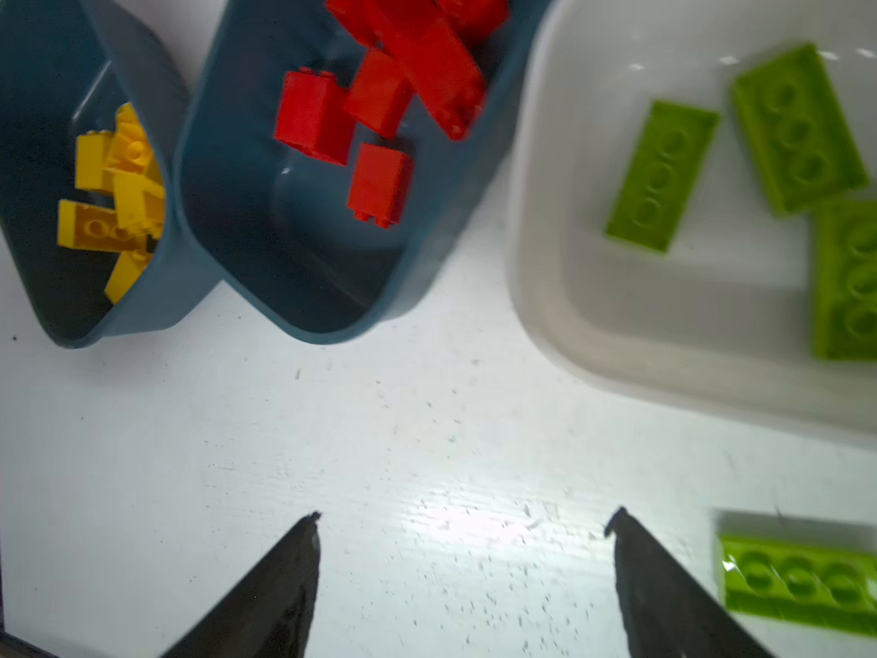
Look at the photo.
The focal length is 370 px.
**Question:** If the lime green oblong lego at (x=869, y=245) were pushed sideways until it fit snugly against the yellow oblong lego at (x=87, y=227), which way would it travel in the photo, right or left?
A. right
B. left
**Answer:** B

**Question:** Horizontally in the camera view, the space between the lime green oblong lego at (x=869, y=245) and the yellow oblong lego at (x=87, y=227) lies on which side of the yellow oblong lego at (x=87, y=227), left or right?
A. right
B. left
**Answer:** A

